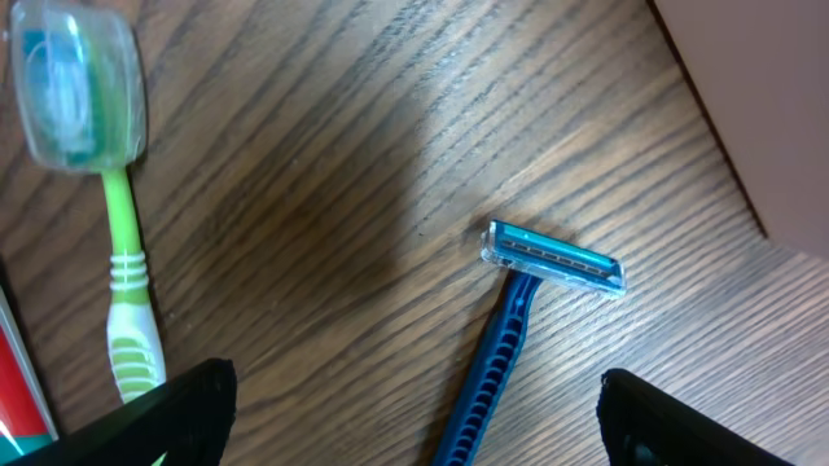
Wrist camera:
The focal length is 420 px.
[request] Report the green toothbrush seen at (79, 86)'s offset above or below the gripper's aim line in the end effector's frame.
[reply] The up/down offset of the green toothbrush seen at (79, 86) from the tool axis, in the gripper's frame, is 6.2 centimetres up.
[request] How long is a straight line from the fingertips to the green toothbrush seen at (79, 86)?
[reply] Around 9.7 centimetres to the green toothbrush seen at (79, 86).
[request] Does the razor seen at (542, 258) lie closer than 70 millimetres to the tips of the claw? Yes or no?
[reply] yes
